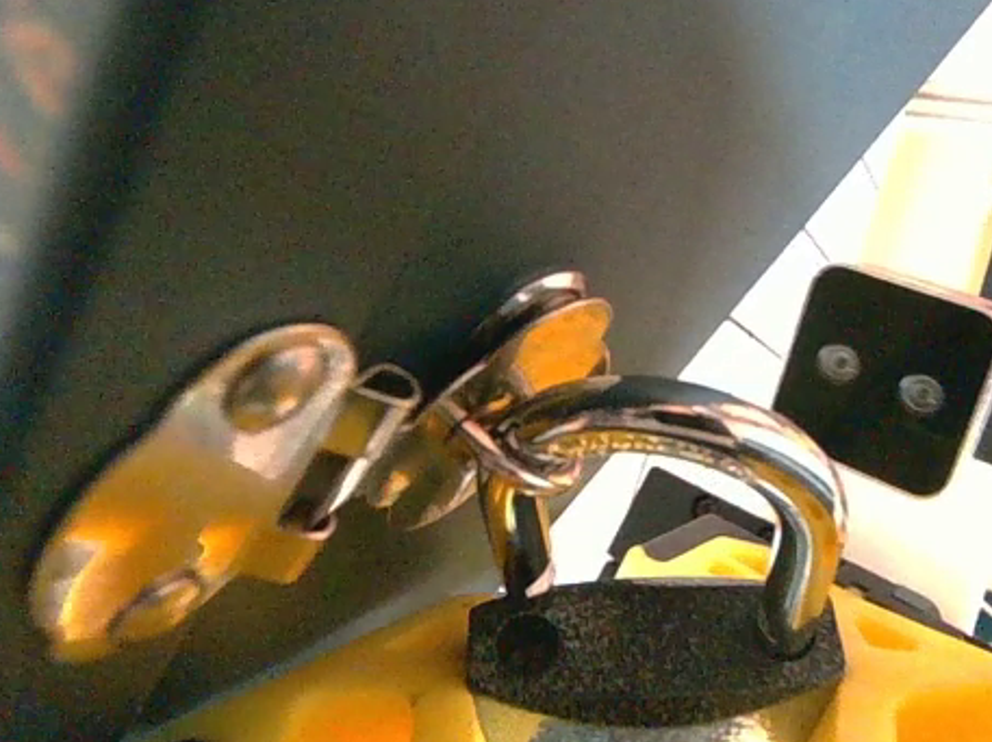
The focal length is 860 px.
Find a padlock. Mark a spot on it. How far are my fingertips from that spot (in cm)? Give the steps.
Where the fingertips would meet: at (636, 649), depth: about 9.4 cm
Padlock: at (619, 691), depth: about 6.2 cm
Forward = object depth - fingertip depth = 6.2 - 9.4 = -3.2 cm
Right of the fingertips: about -0.2 cm
Down from the fingertips: about -0.9 cm
Total distance = sqrt(forward^2 + right^2 + down^2) = sqrt((-3.2)^2 + (-0.2)^2 + (-0.9)^2) = 3.3 cm
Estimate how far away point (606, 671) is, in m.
0.063
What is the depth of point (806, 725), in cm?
6.9
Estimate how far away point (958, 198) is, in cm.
86.5
